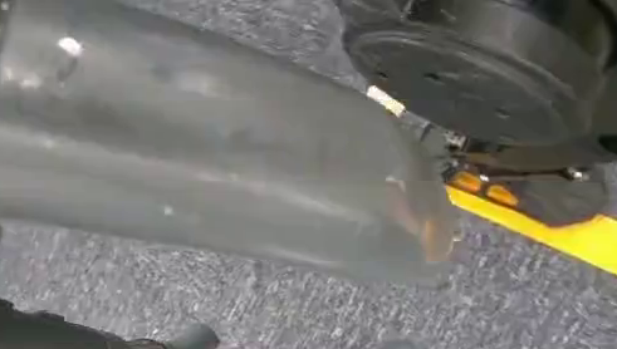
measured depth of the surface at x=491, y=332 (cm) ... 79
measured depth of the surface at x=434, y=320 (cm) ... 82
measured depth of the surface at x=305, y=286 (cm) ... 91
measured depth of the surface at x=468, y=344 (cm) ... 80
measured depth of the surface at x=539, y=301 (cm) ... 78
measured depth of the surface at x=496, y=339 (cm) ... 79
